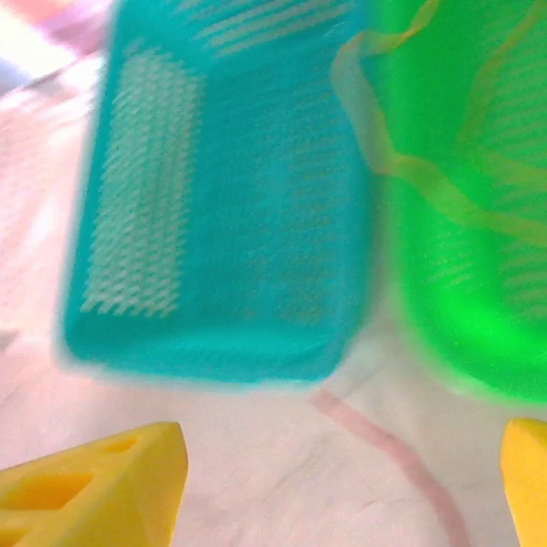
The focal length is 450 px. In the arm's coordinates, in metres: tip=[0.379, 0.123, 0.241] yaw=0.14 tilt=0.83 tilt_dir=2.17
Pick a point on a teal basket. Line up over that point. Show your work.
Teal basket: pixel (226, 206)
Going straight down, the gripper lands at: (494, 409)
Offset right in the image ~ -0.229 m
Offset up in the image ~ 0.189 m
Image right, in the arm's axes = (cos(yaw), sin(yaw)) = (cos(0.14), sin(0.14)) = (0.990, 0.140)
Image up, in the arm's axes = (-sin(yaw), cos(yaw)) = (-0.140, 0.990)
Move = offset right * image right + offset up * image up = -0.229 * (0.990, 0.140) + 0.189 * (-0.140, 0.990) = (-0.253, 0.155) m
Goal = tip + move = (0.379, 0.123) + (-0.253, 0.155) = (0.126, 0.278) m
Length of the move = sqrt((-0.253)**2 + 0.155**2) = 0.297 m
Lined up before moving (within 0.02 m)? 0.297 >= 0.02, so no
